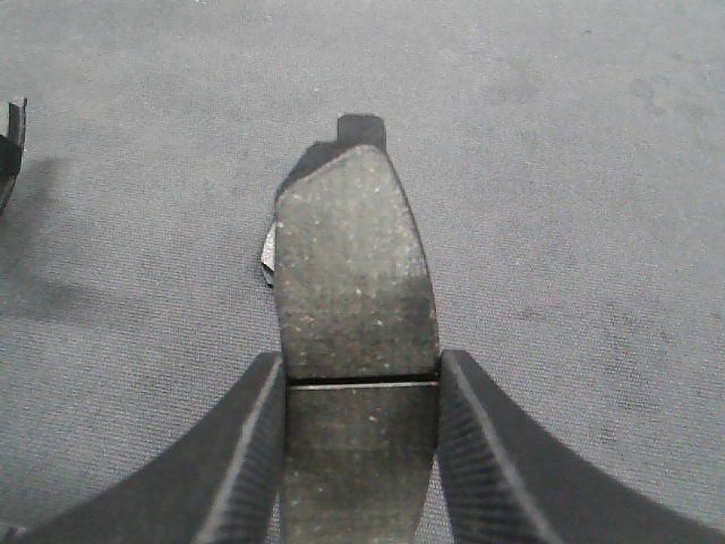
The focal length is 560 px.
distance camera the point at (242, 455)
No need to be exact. I'd say 8 cm.
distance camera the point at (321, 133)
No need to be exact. I'd say 45 cm.
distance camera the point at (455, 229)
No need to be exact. I'd say 40 cm.
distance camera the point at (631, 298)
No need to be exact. I'd say 37 cm.
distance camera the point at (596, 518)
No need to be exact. I'd say 6 cm.
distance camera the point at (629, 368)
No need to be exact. I'd say 34 cm.
